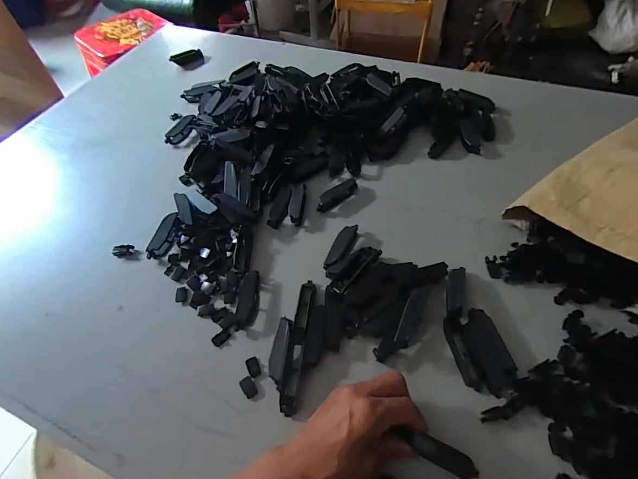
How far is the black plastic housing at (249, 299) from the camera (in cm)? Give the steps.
Edge pixels: (252, 270), (242, 329)
Actual size ≈ 7.0 cm
Apparent size = √((252 − 242)² + (329 − 270)²) = 60 px
Focal length ≈ 330 px
Depth = focal length × actual size ÷ apparent size = 330 × 7.0 ÷ 60 = 38.5 cm
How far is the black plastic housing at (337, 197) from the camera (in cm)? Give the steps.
Edge pixels: (316, 208), (357, 183)
Actual size ≈ 6.8 cm
Apparent size = √((357 − 316)² + (208 − 183)²) = 48 px
Depth = focal length × actual size ÷ apparent size = 330 × 6.8 ÷ 48 = 46.8 cm
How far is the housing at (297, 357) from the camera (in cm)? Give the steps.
Edge pixels: (309, 281), (285, 416)
Actual size ≈ 15.2 cm
Apparent size = √((309 − 285)² + (416 − 281)²) = 137 px
Depth = focal length × actual size ÷ apparent size = 330 × 15.2 ÷ 137 = 36.6 cm
